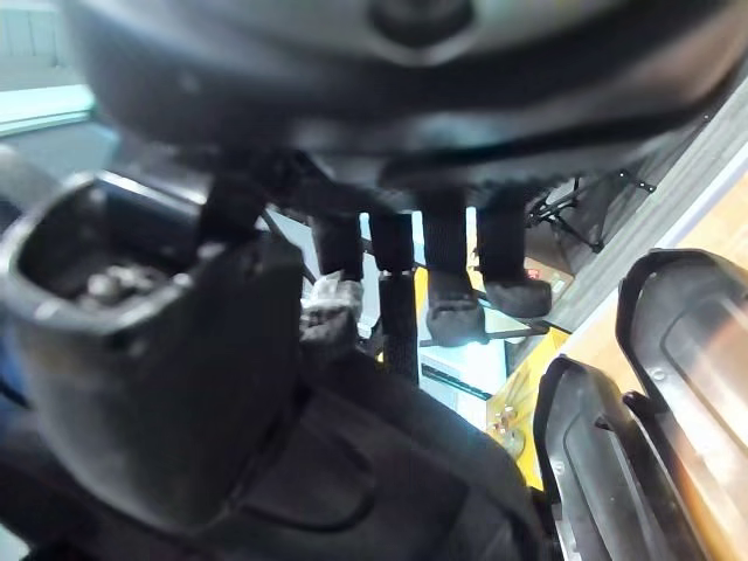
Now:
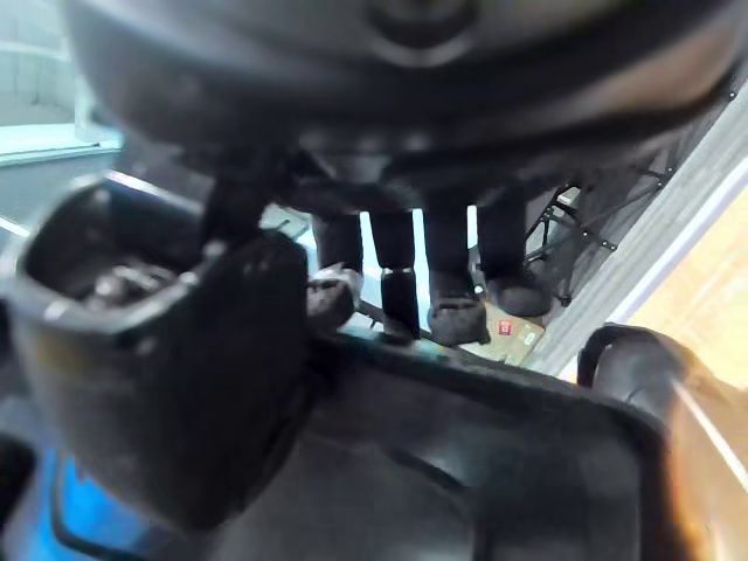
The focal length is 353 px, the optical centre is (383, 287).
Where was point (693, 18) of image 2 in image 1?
on the gripper
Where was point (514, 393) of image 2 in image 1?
moved
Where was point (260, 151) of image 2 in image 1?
on the gripper
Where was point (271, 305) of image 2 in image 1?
on the gripper
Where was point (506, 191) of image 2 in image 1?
on the gripper
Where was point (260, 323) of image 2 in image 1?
on the gripper
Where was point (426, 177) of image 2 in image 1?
on the gripper
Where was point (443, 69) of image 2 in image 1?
on the gripper
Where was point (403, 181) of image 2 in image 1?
on the gripper
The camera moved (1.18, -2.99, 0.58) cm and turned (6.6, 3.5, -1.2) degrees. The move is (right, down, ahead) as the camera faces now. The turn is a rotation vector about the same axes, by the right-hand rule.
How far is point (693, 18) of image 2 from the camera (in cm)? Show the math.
Same point in image 1: it moves with the camera, so can't triangulate
Depth by eye ~ 4.1 cm
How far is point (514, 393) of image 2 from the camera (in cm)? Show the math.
Same point in image 1: it moved, so can't triangulate
Depth by eye ~ 8.8 cm
